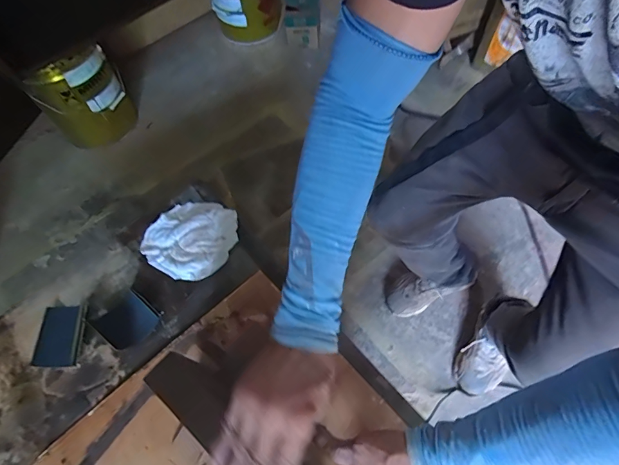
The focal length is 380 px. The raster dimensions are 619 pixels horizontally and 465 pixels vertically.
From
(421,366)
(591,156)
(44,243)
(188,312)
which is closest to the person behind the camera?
(591,156)

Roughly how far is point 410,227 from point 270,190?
0.724 meters

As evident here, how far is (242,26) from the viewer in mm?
1590

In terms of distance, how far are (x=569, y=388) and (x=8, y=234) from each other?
164.1 cm

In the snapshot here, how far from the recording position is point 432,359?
1.023 m

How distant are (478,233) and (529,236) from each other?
0.526 feet

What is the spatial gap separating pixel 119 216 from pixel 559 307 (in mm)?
1286

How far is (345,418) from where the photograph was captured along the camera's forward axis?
578mm

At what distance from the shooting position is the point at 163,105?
152.6 cm

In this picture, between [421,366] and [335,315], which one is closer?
[335,315]

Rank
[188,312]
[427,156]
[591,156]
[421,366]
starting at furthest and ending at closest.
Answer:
[421,366]
[188,312]
[427,156]
[591,156]

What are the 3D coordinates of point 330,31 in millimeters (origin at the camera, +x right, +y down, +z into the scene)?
(93, -887, 1659)

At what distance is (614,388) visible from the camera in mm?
307

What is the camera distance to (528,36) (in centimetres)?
28.9

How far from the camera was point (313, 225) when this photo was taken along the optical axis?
1.197 feet

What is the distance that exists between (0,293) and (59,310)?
68.0 centimetres

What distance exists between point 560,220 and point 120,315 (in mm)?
732

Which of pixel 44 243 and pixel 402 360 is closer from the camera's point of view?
pixel 402 360

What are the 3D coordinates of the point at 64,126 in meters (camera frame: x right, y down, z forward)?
(-0.826, -0.356, 1.262)

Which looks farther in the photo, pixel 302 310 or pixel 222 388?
pixel 222 388

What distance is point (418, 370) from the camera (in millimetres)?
1011

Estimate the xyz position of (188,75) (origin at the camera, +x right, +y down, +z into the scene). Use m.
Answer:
(-0.511, -0.663, 1.588)

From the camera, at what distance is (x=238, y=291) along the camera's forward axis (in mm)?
697
